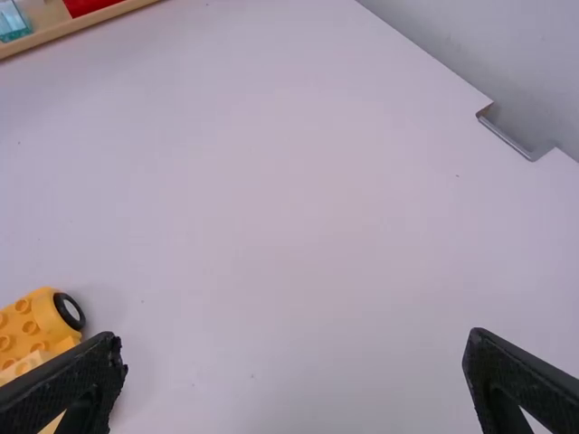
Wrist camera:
What depth would a depth sensor at the camera report for the spot at pixel [267, 350]?
(a) 4.3 in (b) 8.9 in
-> b
Does the spot at pixel [352, 405] appear closer to the camera than the spot at pixel [406, 250] in this picture?
(a) Yes (b) No
-> a
Of the spot at pixel [406, 404] and the spot at pixel [144, 162], which lies nearer to the camera?
(a) the spot at pixel [406, 404] (b) the spot at pixel [144, 162]
-> a
